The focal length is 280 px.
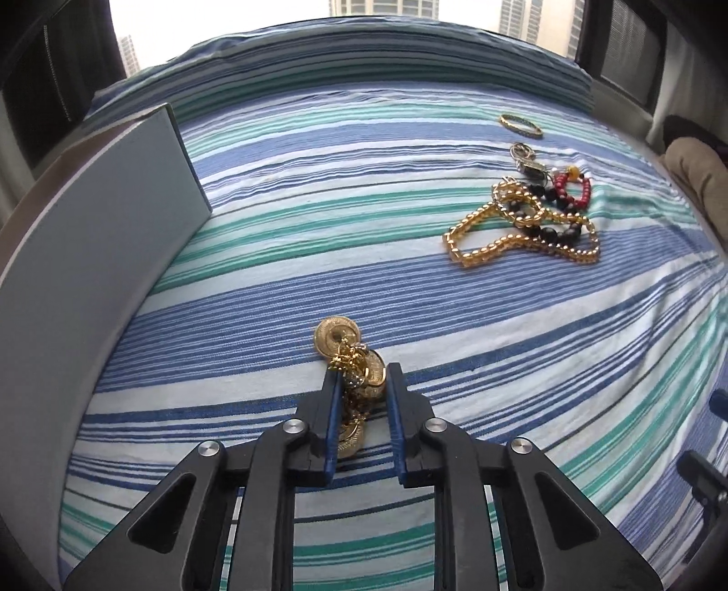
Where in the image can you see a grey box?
[91,273]

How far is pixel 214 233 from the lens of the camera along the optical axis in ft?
0.583

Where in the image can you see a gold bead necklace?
(482, 246)

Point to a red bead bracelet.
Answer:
(573, 189)

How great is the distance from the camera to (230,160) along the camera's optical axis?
236 mm

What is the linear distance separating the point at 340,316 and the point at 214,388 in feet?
0.242

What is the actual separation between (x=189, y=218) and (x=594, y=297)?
0.288 meters

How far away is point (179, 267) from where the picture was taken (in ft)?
0.536

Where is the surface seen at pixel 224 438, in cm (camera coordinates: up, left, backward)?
(-6.4, 6.4, -10.8)

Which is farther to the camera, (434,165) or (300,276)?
(434,165)

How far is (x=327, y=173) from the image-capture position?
20.9cm

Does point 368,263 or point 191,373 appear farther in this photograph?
point 368,263

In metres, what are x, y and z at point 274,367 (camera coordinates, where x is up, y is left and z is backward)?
(-0.032, 0.042, -0.128)

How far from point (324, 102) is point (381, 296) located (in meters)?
0.321

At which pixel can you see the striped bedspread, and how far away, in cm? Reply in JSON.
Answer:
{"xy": [455, 318], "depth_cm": 13.9}

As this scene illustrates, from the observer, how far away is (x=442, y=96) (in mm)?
330

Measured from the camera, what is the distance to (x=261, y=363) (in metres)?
0.129

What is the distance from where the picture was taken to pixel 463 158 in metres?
0.223

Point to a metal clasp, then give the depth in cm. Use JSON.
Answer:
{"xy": [528, 162], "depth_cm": 21.4}

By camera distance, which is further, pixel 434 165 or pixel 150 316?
pixel 434 165

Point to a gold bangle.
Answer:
(521, 125)

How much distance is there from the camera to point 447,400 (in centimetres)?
11.8

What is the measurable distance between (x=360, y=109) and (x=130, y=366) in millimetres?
349
